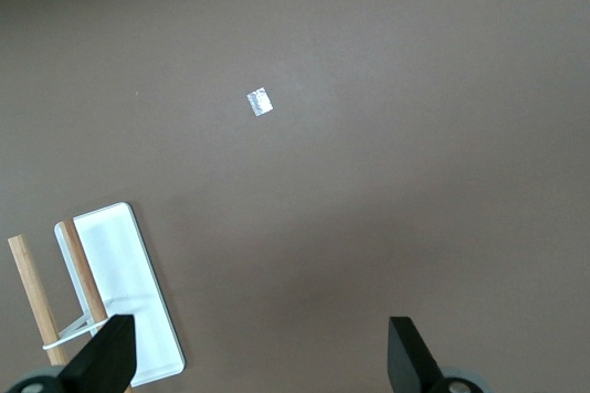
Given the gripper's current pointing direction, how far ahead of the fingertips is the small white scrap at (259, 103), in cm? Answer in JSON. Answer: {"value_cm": 40.4}
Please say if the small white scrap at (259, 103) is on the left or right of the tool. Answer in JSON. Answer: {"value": "left"}
